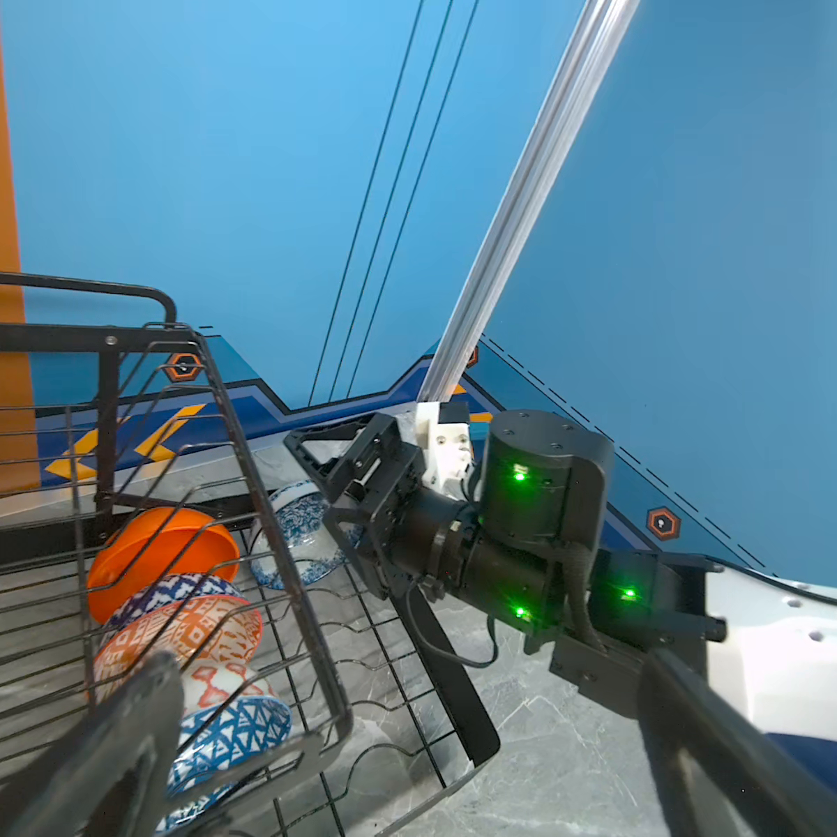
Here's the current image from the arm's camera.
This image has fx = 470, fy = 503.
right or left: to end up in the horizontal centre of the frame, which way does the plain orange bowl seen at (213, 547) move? Right.
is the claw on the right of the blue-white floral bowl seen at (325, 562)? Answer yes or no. Yes.
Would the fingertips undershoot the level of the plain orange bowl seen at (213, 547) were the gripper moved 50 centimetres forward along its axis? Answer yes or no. No.
